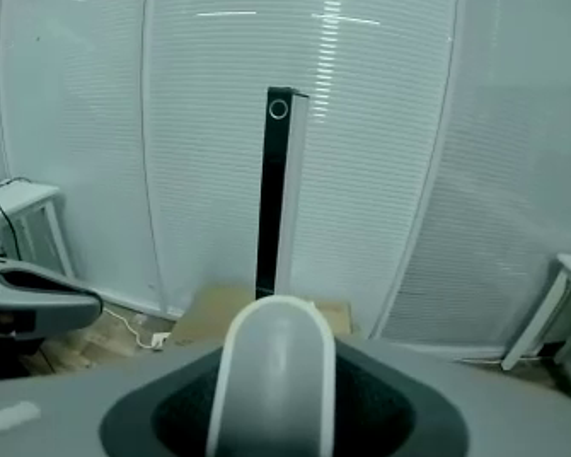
The surface at column 200, row 214 and the surface at column 220, row 260: distance? Give it in centimetres. Answer: 23.5
depth from camera for the surface at column 239, row 190
Give it in centimetres. Answer: 99.7
Estimate the distance from the camera to the surface at column 302, row 271. Give it in centimetres. Answer: 112.6
What's the as-the-crow-flies distance from the surface at column 302, row 271 to the surface at column 212, row 309? Give it in centimetres. Answer: 41.6
Is the surface at column 220, row 260 more in the foreground than the surface at column 322, row 130? Answer: nope
Tell me how far into the scene the surface at column 193, row 196 sits, measured from the camera. Give it in centimetres. Answer: 103.4
What's the camera depth reading for the surface at column 212, row 309? Give it in centimetres. Answer: 103.0
